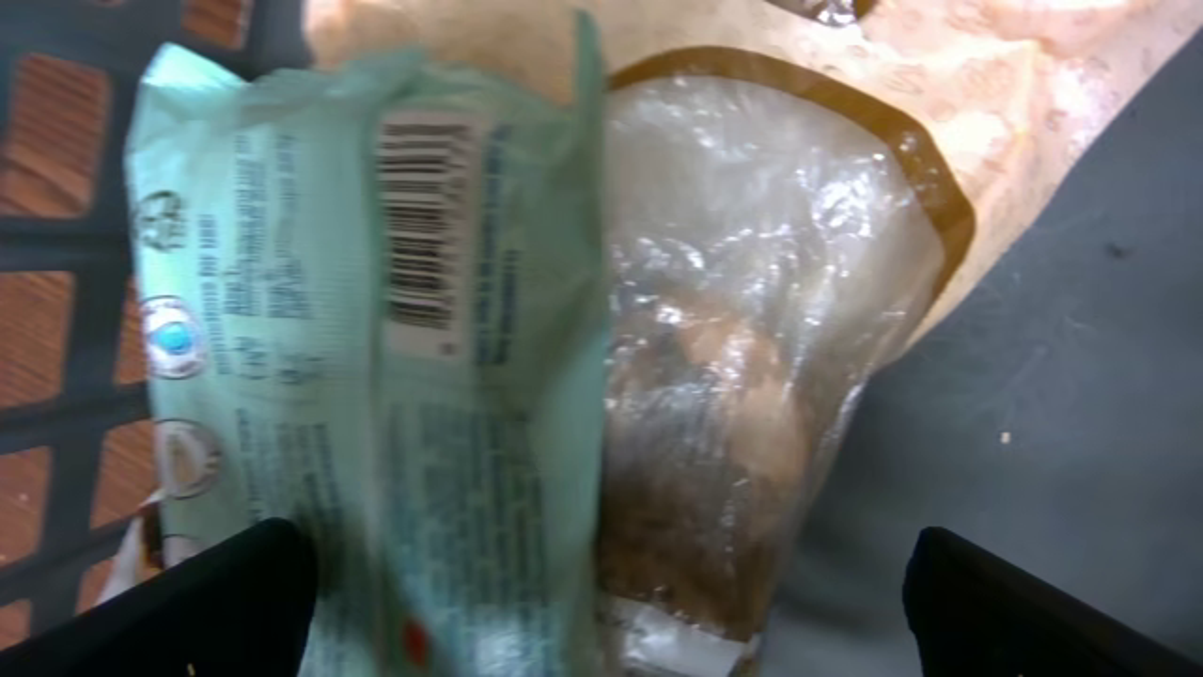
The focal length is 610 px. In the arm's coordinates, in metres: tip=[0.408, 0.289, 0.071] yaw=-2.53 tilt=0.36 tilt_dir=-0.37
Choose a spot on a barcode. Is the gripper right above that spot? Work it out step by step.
Barcode: pixel (427, 143)
Spot straight below the gripper: (596, 556)
Error right in the image: about -0.017 m
Error up in the image: about 0.059 m
Image right, in the arm's axes = (cos(yaw), sin(yaw)) = (cos(-2.53), sin(-2.53)) = (-0.819, -0.574)
Image up, in the arm's axes = (-sin(yaw), cos(yaw)) = (0.574, -0.819)
Move = error right * image right + error up * image up = -0.017 * (-0.819, -0.574) + 0.059 * (0.574, -0.819) = (0.048, -0.039) m
New position = tip + move = (0.408, 0.289) + (0.048, -0.039) = (0.456, 0.250) m
Length of the move = sqrt(0.048^2 + (-0.039)^2) = 0.062 m
Lined up (within 0.02 m)? 0.062 >= 0.02, so no
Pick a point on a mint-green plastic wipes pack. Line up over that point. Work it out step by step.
Mint-green plastic wipes pack: pixel (365, 207)
Spot straight below the gripper: (596, 556)
Error right in the image: about -0.026 m
Error up in the image: about 0.052 m
Image right, in the arm's axes = (cos(yaw), sin(yaw)) = (cos(-2.53), sin(-2.53)) = (-0.819, -0.574)
Image up, in the arm's axes = (-sin(yaw), cos(yaw)) = (0.574, -0.819)
Move = error right * image right + error up * image up = -0.026 * (-0.819, -0.574) + 0.052 * (0.574, -0.819) = (0.051, -0.028) m
New position = tip + move = (0.408, 0.289) + (0.051, -0.028) = (0.459, 0.261) m
Length of the move = sqrt(0.051^2 + (-0.028)^2) = 0.058 m
Lined up before moving (within 0.02 m)? 0.058 >= 0.02, so no
